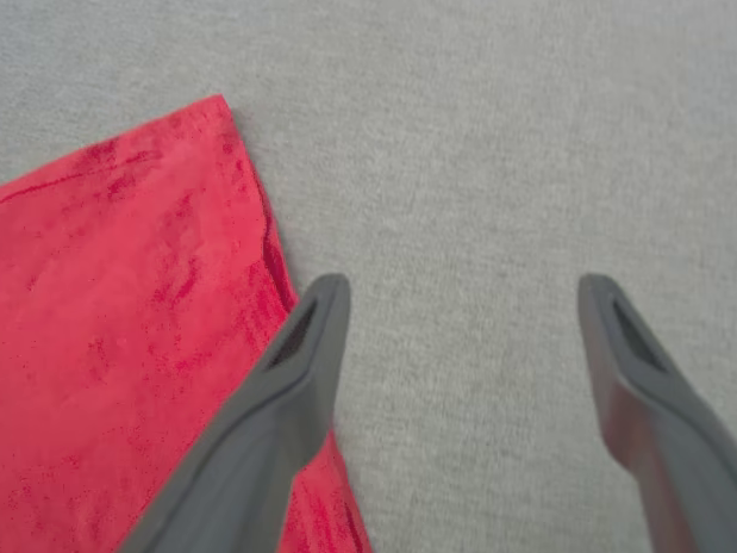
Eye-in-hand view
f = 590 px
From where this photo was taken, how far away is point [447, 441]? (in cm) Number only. 21.3
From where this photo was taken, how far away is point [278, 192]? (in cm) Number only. 26.7
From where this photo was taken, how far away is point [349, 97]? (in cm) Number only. 28.8
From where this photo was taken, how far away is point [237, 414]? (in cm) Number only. 8.1
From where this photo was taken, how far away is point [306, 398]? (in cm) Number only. 8.6
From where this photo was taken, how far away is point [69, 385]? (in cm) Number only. 23.7
